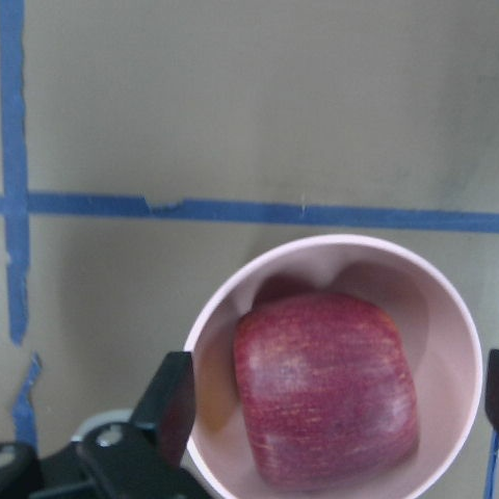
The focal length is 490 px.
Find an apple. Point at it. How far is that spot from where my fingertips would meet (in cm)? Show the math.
Where the fingertips would meet: at (338, 365), depth ≈ 15.9 cm
Apple: at (326, 389), depth ≈ 17.8 cm
Ahead = object depth - fingertip depth = 17.8 - 15.9 = 1.9 cm
Right of the fingertips ≈ -0.3 cm
Down from the fingertips ≈ 1.3 cm
Straight-line distance = √(ahead² + right² + down²) = √(1.9² + (-0.3)² + 1.3²) = 2.3 cm
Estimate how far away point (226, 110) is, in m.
0.216
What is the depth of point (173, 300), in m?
0.228
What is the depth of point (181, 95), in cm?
21.2
